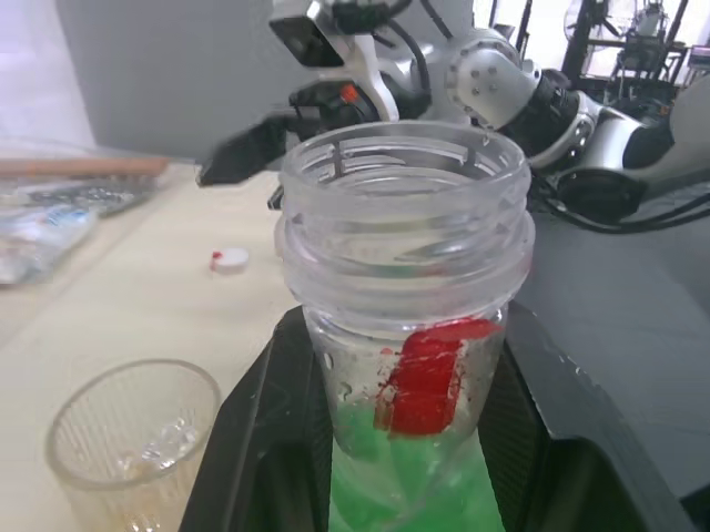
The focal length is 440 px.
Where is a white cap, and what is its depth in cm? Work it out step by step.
Position in the image: (230, 258)
Endpoints: (210, 261), (247, 261)
Size in the image = 247 − 210 = 37 px
True size ≈ 3.7 cm
Depth = focal length × true size ÷ size in the image = 440 × 3.7 ÷ 37 = 44.0 cm
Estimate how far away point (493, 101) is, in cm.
30.6
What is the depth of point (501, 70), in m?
0.298
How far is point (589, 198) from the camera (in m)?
0.321
